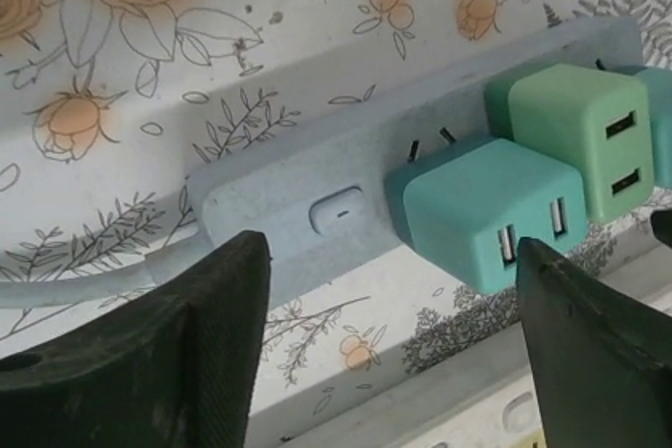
1. Would pushing the light-green cube plug at 584,135 toward the gripper mean moving it rightward in the camera's view?
No.
2. From the camera's view, does the light-green cube plug at 584,135 add to the count of things on the gripper's right side?
Yes.
3. In top-left-origin pixel coordinates, is the y of the tilted teal cube-shaped plug at 496,215 minus the y of the light-green cube plug at 584,135 negative or positive?
Positive.
